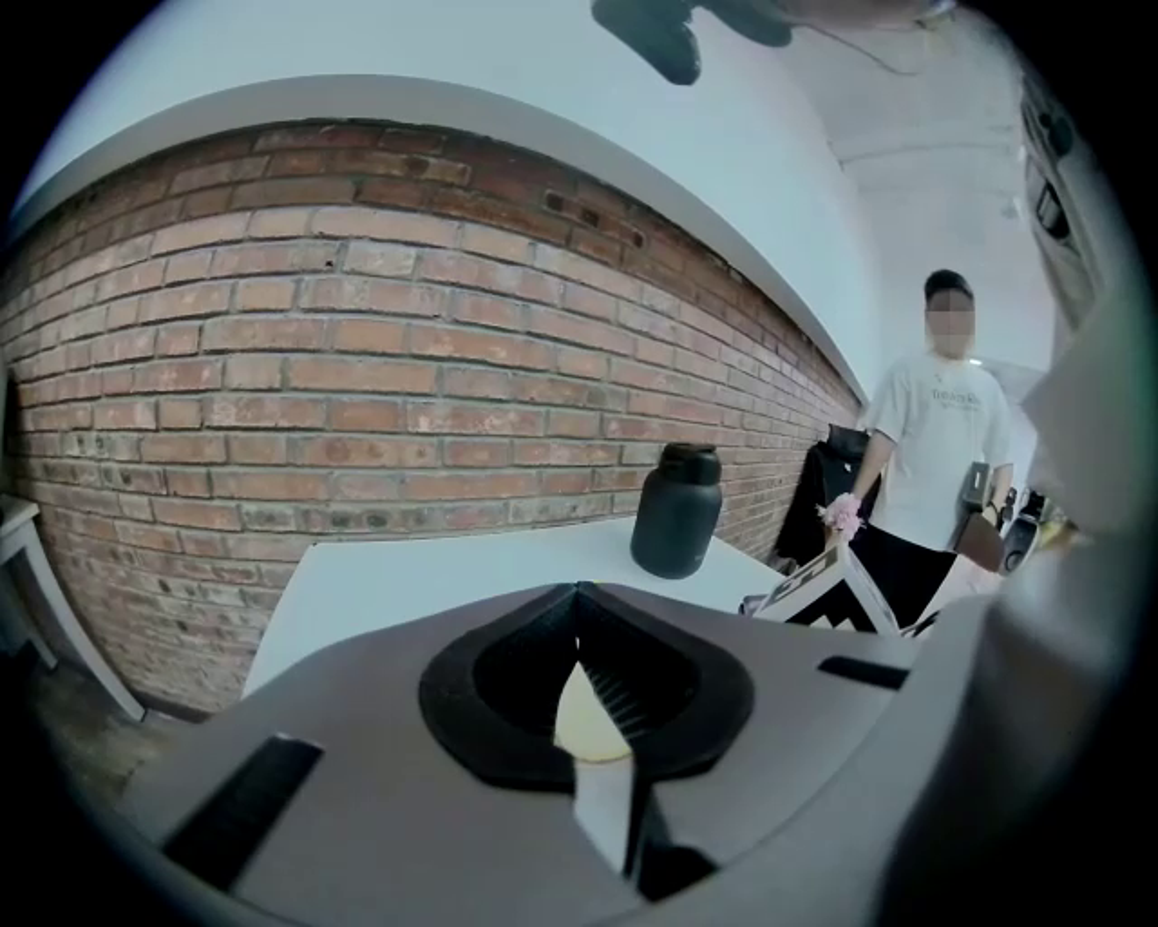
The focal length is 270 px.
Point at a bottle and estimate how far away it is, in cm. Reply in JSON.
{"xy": [681, 500], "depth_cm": 39.8}
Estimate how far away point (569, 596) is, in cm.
9.7
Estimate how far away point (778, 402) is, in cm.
91.9
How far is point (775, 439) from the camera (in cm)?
97.1
